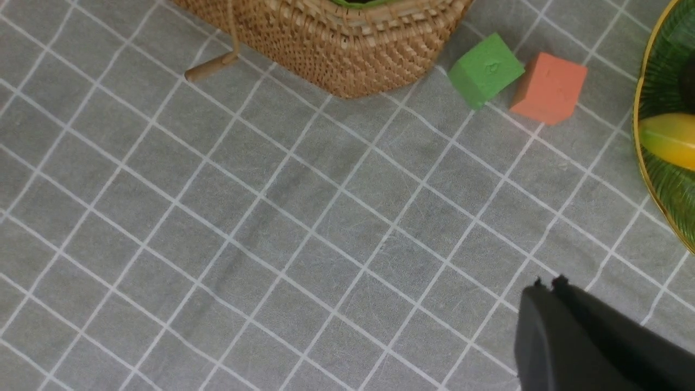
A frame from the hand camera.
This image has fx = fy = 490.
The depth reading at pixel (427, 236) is 37.5 centimeters.
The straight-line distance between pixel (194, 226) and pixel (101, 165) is 8.6 centimeters.
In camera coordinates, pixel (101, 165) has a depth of 38.0 centimeters.
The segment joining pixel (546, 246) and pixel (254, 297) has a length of 22.5 centimeters.
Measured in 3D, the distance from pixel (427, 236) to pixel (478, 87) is 11.5 centimeters.
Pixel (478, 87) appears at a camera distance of 34.5 centimeters.
